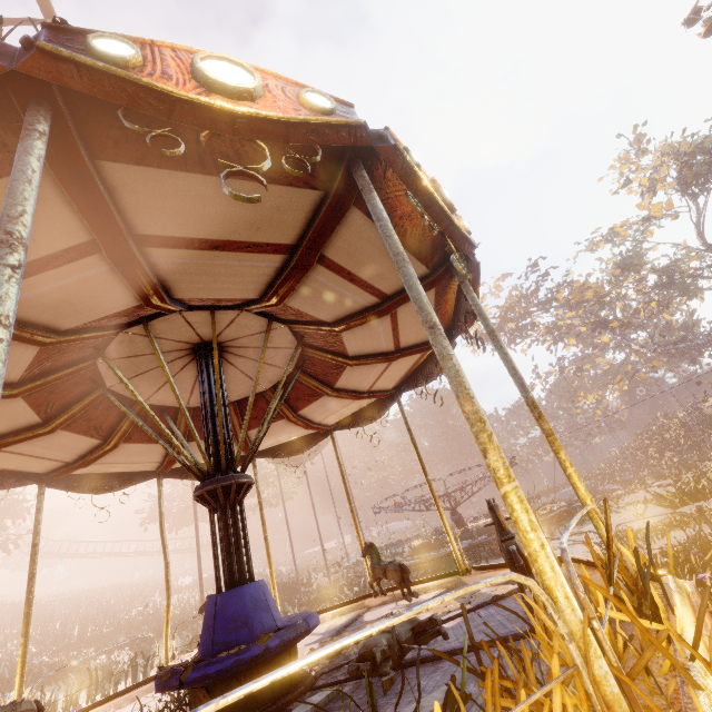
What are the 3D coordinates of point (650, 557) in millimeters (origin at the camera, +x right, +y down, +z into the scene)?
(1726, 1184, 2088)

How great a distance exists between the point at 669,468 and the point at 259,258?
145 ft

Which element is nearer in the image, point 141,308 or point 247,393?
point 141,308

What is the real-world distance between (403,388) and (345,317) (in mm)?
3432

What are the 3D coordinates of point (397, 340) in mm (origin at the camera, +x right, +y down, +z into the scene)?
(629, -226, 5363)

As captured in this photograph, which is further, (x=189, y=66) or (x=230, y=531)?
(x=230, y=531)

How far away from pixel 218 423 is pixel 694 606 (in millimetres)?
4380

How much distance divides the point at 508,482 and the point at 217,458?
154 inches

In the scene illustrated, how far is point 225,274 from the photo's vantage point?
3268 mm

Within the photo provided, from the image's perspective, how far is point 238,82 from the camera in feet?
6.81

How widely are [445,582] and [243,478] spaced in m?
3.95

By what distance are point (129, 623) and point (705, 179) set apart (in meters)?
66.5

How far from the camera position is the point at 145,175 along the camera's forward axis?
2354 mm

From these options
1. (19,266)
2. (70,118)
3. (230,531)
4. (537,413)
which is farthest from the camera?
(230,531)

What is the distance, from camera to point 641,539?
1040 cm

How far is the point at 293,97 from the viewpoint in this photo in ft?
7.63

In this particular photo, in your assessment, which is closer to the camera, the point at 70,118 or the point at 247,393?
the point at 70,118

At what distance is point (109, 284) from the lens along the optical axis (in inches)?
118

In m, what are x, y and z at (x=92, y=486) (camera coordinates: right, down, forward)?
(-4.92, 2.44, 6.66)

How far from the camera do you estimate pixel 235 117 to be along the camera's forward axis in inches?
79.4

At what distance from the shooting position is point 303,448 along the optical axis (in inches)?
331

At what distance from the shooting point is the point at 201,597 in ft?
48.3

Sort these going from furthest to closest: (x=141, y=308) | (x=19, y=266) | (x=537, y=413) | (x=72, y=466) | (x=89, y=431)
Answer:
(x=72, y=466) > (x=89, y=431) > (x=141, y=308) > (x=537, y=413) > (x=19, y=266)
